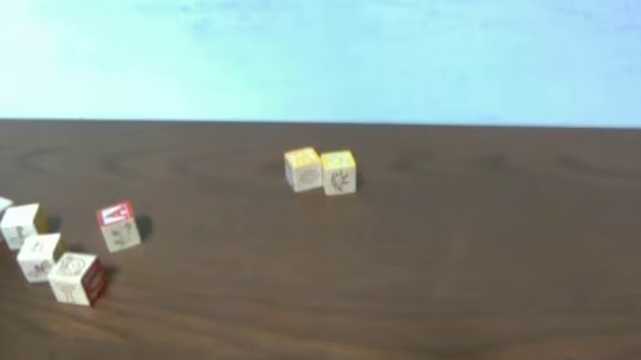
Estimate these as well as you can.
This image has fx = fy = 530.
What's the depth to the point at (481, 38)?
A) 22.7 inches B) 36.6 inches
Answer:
A) 22.7 inches
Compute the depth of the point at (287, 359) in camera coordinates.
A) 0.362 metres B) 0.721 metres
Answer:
A) 0.362 metres
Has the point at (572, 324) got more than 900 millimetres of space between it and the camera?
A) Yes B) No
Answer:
B) No
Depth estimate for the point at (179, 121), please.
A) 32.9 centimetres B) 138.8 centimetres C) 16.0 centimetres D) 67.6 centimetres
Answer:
D) 67.6 centimetres
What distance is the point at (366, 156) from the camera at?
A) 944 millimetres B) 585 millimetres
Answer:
B) 585 millimetres
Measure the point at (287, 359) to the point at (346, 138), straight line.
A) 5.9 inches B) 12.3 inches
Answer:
B) 12.3 inches
